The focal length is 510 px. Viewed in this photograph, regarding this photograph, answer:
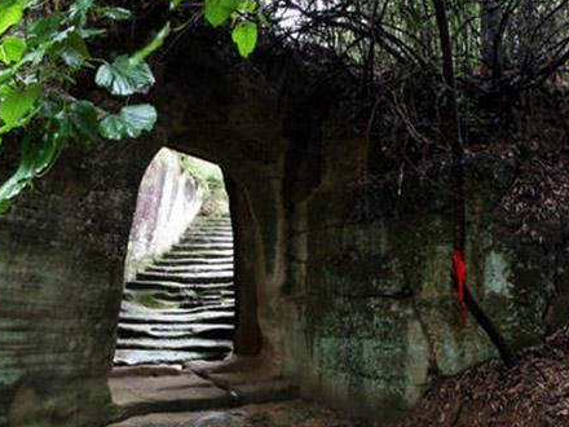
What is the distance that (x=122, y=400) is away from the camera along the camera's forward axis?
3.62 meters

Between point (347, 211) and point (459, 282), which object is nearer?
point (459, 282)

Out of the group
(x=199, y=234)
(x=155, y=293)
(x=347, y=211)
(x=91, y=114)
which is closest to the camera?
(x=91, y=114)

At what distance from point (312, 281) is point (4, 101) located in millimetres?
3323

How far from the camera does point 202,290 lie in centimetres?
752

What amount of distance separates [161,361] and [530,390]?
3627mm

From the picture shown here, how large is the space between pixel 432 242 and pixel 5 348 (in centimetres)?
277

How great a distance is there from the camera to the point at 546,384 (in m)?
2.82

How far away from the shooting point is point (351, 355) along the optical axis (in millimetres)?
3844

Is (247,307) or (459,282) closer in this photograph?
(459,282)

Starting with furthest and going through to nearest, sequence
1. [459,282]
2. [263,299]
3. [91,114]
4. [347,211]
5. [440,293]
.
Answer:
[263,299]
[347,211]
[440,293]
[459,282]
[91,114]

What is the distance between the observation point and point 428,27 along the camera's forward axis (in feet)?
12.7

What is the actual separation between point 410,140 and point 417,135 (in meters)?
0.43

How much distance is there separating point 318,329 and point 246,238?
152 cm

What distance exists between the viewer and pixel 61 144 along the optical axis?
4.47 feet

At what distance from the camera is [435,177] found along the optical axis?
3.53m

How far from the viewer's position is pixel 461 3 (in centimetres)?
363

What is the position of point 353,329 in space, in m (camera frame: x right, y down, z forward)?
(0.52, 0.87, 3.84)

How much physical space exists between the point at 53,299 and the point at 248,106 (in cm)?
208

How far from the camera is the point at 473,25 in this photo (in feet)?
13.9

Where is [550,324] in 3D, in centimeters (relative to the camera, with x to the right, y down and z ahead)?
(165, 69, 329)

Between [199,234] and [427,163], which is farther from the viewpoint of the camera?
[199,234]

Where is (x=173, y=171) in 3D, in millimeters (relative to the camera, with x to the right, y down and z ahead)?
(-2179, -825, 9882)
